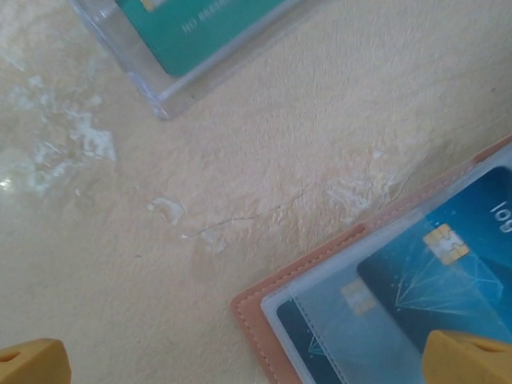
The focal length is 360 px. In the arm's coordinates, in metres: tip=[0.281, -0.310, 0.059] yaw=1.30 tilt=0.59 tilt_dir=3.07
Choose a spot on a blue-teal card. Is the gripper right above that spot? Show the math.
Blue-teal card: at (459, 271)
Spot straight below the gripper: (256, 324)
Error right in the image ≈ 0.067 m
Error up in the image ≈ 0.020 m
Image right, in the arm's axes = (cos(yaw), sin(yaw)) = (cos(1.30), sin(1.30)) = (0.267, 0.964)
Image up, in the arm's axes = (-sin(yaw), cos(yaw)) = (-0.964, 0.267)
Move = error right × image right + error up × image up = 0.067 × (0.267, 0.964) + 0.020 × (-0.964, 0.267) = (-0.001, 0.070) m
Target = tip + move = (0.281, -0.310) + (-0.001, 0.070) = (0.280, -0.240) m
Length of the move = √((-0.001)² + 0.070²) = 0.070 m
Lined up (within 0.02 m)? 0.070 ≥ 0.02, so no
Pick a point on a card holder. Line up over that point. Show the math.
Card holder: at (362, 354)
Spot straight below the gripper: (256, 324)
Error right in the image ≈ 0.036 m
Error up in the image ≈ -0.008 m
Image right, in the arm's axes = (cos(yaw), sin(yaw)) = (cos(1.30), sin(1.30)) = (0.267, 0.964)
Image up, in the arm's axes = (-sin(yaw), cos(yaw)) = (-0.964, 0.267)
Move = error right × image right + error up × image up = 0.036 × (0.267, 0.964) + (-0.008) × (-0.964, 0.267) = (0.017, 0.033) m
Target = tip + move = (0.281, -0.310) + (0.017, 0.033) = (0.298, -0.277) m
Length of the move = √(0.017² + 0.033²) = 0.037 m
Lined up already (within 0.02 m)? 0.037 ≥ 0.02, so no
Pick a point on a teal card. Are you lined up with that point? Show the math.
Teal card: at (183, 32)
Spot straight below the gripper: (256, 324)
Error right in the image ≈ -0.024 m
Error up in the image ≈ 0.104 m
Image right, in the arm's axes = (cos(yaw), sin(yaw)) = (cos(1.30), sin(1.30)) = (0.267, 0.964)
Image up, in the arm's axes = (-sin(yaw), cos(yaw)) = (-0.964, 0.267)
Move = error right × image right + error up × image up = -0.024 × (0.267, 0.964) + 0.104 × (-0.964, 0.267) = (-0.107, 0.005) m
Target = tip + move = (0.281, -0.310) + (-0.107, 0.005) = (0.174, -0.305) m
Length of the move = √((-0.107)² + 0.005²) = 0.107 m
Lined up (within 0.02 m)? 0.107 ≥ 0.02, so no
